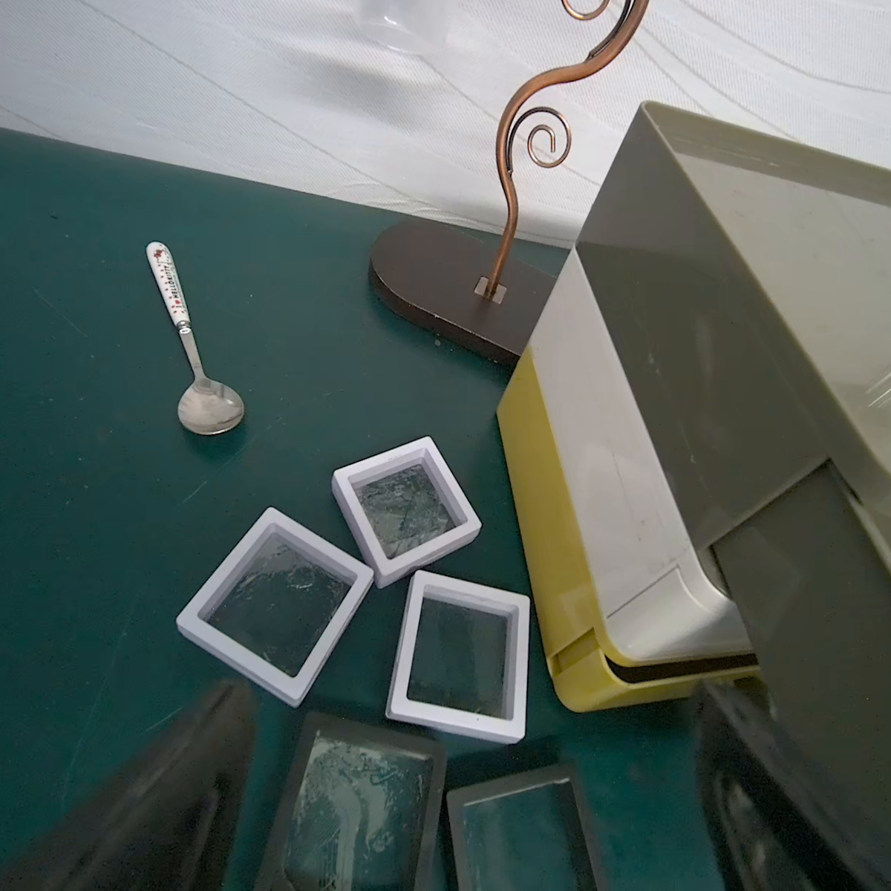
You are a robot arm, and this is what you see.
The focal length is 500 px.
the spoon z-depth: 30.2 cm
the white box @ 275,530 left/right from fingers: 11.0 cm to the left
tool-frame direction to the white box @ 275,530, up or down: Down
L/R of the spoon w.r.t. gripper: Left
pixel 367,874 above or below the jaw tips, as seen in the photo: Below
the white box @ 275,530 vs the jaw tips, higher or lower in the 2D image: Higher
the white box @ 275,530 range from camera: 27.6 cm
